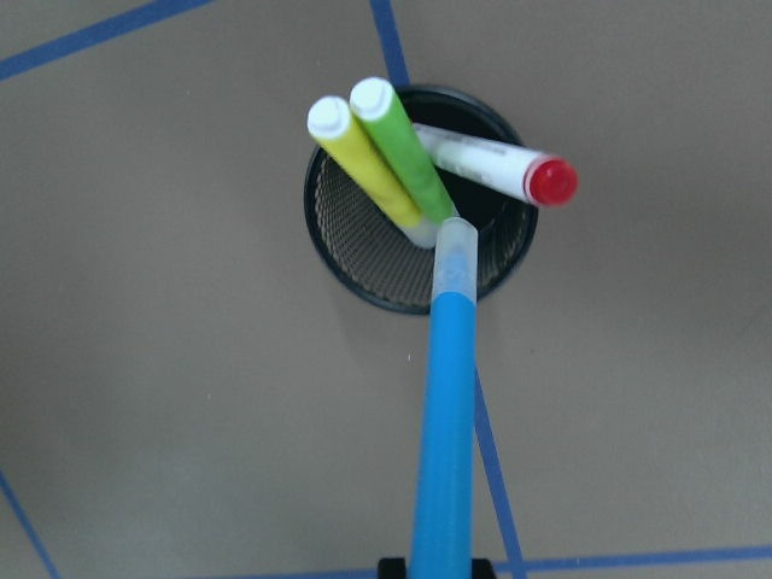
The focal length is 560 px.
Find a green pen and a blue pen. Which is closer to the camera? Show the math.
Green pen: pixel (374, 101), depth ~ 18.0 cm
Blue pen: pixel (443, 501), depth ~ 14.8 cm
Comparison: 14.8 < 18.0
Answer: blue pen
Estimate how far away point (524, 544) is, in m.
0.372
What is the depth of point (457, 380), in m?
0.173
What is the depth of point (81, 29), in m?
0.310
